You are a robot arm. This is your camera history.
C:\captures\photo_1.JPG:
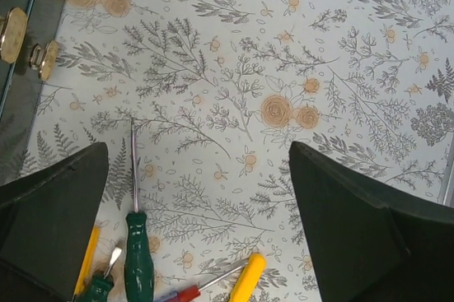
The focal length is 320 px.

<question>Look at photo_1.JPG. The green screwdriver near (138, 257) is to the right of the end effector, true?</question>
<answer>no</answer>
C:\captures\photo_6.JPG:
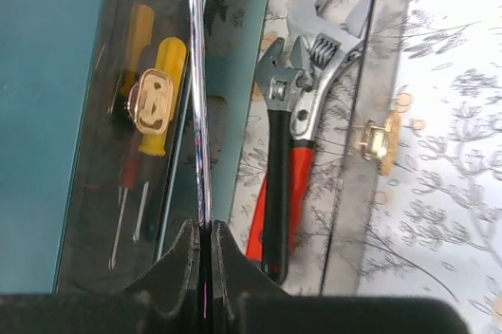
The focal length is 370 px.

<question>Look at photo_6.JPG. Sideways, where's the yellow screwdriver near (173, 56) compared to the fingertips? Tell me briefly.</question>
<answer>Best guess: 0.026m left.</answer>
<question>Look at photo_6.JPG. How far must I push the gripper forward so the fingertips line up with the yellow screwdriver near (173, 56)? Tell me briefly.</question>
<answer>0.145m ahead.</answer>
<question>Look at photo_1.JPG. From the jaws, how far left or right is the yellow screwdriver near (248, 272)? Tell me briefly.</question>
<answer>Roughly 0.053m right.</answer>
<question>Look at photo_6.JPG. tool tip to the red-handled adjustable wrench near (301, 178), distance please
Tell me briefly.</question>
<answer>0.147m away.</answer>
